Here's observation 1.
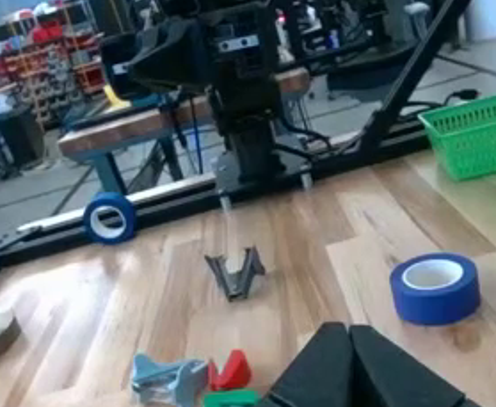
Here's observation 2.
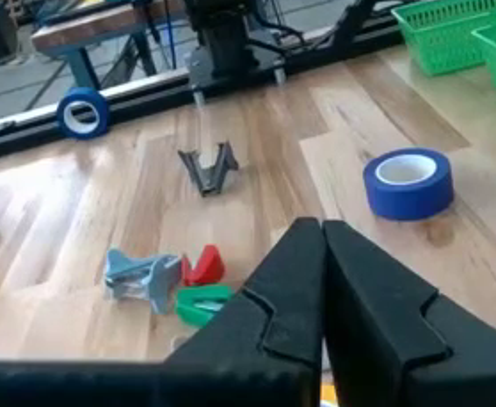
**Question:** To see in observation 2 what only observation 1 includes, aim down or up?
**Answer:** up

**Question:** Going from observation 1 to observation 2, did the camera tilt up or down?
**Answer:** down

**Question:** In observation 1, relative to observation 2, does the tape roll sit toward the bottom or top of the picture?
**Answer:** bottom

